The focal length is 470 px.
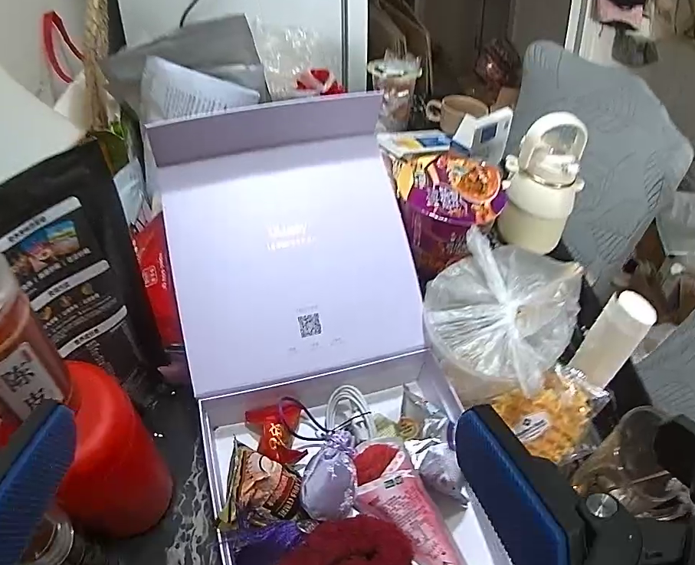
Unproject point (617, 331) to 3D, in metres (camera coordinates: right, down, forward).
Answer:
(0.268, 0.048, 0.407)

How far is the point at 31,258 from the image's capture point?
0.279m

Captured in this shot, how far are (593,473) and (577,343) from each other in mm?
211

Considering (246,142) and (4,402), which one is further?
(246,142)

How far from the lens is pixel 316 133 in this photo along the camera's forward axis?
450 millimetres

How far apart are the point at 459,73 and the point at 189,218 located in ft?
10.068

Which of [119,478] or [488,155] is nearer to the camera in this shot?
[119,478]

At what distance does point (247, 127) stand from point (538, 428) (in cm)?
38.7

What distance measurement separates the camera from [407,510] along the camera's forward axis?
0.363 metres

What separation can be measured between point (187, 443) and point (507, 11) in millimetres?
2965

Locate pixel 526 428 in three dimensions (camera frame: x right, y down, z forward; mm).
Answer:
(168, 133, 399)

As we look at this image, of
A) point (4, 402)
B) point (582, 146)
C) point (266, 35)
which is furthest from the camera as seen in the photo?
point (266, 35)

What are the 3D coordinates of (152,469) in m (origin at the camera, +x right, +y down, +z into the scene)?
(-0.146, 0.149, 0.325)

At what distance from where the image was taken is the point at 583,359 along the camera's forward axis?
1.504ft

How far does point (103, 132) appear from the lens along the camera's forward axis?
0.485 m

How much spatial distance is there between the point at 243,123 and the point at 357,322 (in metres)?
0.210

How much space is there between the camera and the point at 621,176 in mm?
644

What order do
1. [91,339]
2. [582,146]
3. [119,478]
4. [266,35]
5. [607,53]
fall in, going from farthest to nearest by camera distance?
[607,53] > [266,35] > [582,146] > [91,339] > [119,478]

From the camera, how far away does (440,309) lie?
434 millimetres

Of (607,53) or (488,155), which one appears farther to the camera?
(607,53)

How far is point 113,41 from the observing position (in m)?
0.806

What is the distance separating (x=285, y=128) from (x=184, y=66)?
0.551ft

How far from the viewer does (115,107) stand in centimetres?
51.4
